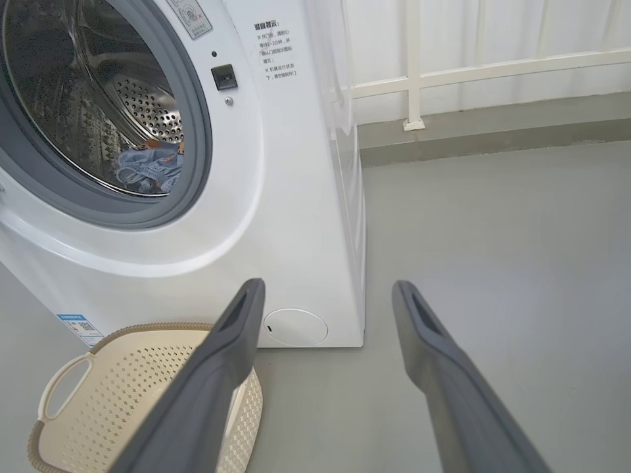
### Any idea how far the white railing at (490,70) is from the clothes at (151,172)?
0.971 metres

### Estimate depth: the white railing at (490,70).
0.937 metres

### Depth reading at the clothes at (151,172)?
0.529 metres

